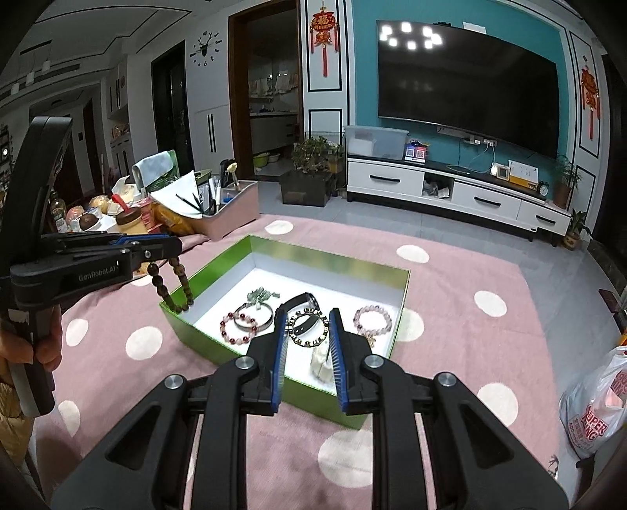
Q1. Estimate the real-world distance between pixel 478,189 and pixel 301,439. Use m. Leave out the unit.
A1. 1.88

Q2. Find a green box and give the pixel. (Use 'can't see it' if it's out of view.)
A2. 313,251

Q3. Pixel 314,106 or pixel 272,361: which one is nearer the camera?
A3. pixel 272,361

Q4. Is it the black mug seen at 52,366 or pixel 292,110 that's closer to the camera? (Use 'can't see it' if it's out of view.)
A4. can't see it

